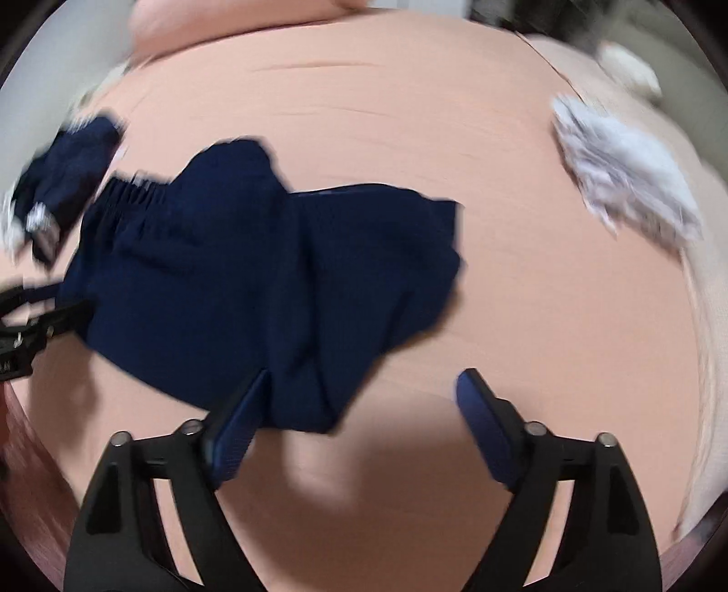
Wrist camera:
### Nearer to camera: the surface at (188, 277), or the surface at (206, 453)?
the surface at (206, 453)

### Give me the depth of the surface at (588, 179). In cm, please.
18.1cm

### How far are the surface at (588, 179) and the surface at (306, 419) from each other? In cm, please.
29.9cm

